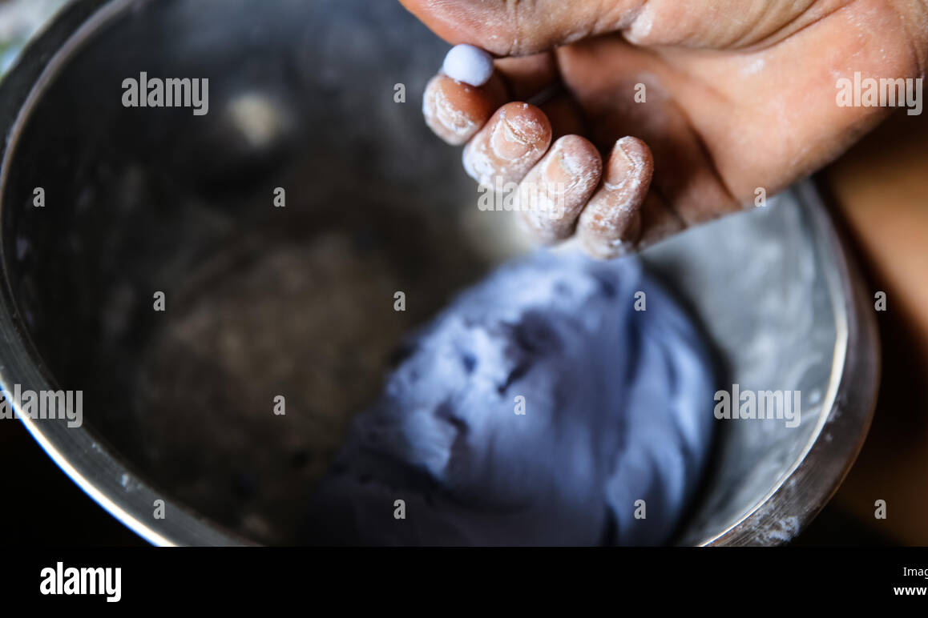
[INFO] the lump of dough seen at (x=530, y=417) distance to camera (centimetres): 40.4
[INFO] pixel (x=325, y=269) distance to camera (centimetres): 50.5
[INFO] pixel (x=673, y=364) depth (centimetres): 44.3
